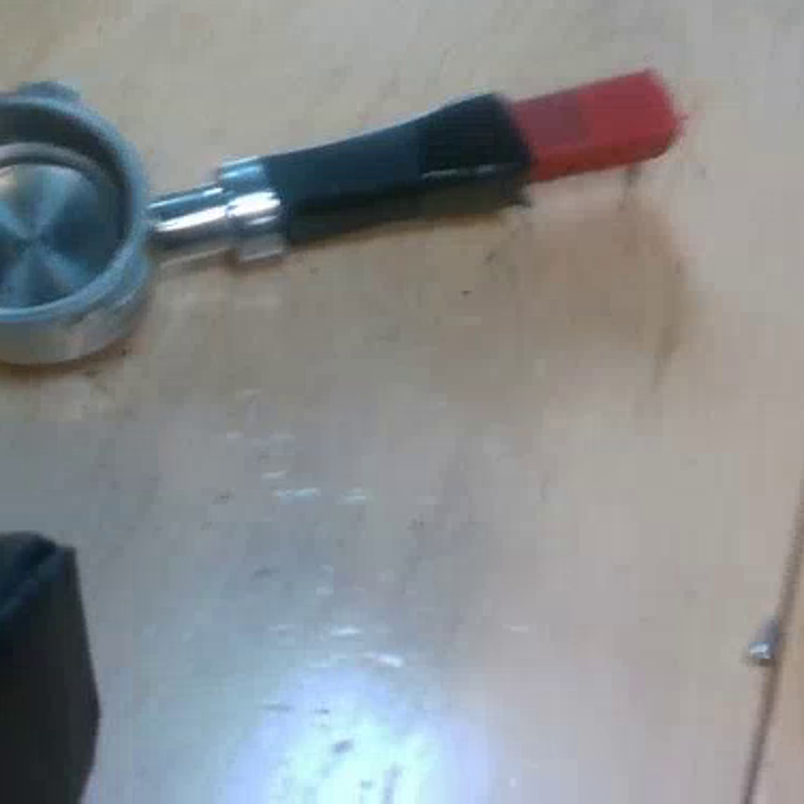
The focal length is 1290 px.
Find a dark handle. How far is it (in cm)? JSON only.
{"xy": [456, 161], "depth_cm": 33.5}
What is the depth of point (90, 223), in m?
0.311
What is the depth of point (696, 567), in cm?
32.6
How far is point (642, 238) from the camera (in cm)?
36.6
